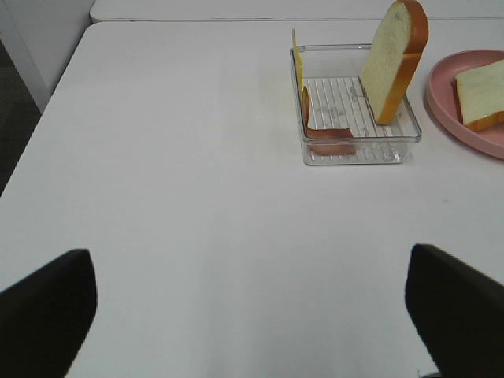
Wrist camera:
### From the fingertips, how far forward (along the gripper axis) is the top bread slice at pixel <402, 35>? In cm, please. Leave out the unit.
37

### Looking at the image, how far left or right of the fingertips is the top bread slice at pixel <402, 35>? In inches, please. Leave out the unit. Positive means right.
+7

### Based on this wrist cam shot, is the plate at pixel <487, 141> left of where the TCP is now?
no

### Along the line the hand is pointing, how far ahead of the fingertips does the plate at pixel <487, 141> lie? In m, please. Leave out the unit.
0.33

